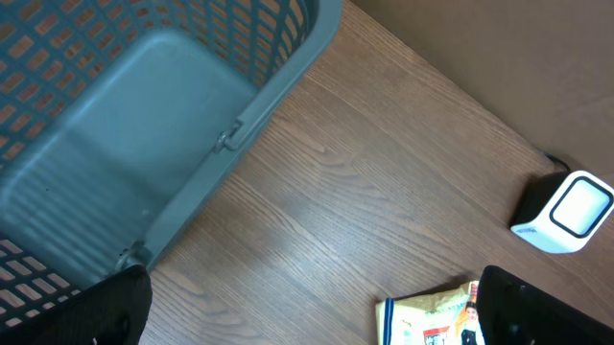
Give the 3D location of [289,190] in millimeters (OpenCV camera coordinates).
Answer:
(-30, 26, 491)

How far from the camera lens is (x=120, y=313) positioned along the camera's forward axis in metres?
0.082

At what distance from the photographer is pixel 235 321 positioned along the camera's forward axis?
0.448m

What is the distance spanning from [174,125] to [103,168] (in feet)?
0.373

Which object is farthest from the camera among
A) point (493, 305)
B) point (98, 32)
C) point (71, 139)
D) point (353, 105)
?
point (353, 105)

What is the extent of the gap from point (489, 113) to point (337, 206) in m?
0.339

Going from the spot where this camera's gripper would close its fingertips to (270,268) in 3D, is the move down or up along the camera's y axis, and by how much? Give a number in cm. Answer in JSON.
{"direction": "down", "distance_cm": 10.9}

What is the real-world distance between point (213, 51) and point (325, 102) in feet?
0.632

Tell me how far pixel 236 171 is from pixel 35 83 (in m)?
0.263

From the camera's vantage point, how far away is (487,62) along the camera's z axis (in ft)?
1.618

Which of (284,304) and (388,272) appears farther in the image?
(388,272)

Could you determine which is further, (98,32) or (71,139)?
(71,139)

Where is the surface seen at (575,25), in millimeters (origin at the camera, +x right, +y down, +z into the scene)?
(324, -180, 375)

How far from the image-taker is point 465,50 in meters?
0.501

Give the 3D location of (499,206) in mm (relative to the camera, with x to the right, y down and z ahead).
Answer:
(334, 58, 542)

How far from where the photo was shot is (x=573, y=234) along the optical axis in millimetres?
478

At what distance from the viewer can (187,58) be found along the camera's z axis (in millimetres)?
473

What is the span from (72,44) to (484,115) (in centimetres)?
64.1

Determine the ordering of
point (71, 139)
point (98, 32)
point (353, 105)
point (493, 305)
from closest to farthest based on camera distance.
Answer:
1. point (493, 305)
2. point (98, 32)
3. point (71, 139)
4. point (353, 105)

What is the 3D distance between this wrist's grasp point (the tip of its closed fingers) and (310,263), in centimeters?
39.6

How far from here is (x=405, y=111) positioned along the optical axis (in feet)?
1.790

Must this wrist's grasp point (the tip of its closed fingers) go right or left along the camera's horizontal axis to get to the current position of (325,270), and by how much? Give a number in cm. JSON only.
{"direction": "right", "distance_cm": 2.7}

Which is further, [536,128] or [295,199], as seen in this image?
[536,128]

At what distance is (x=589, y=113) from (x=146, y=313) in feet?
1.967

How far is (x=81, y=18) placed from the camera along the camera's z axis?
0.358 metres

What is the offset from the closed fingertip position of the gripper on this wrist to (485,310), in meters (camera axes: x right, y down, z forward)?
(0.049, 0.003, -0.012)

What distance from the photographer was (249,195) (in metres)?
0.481
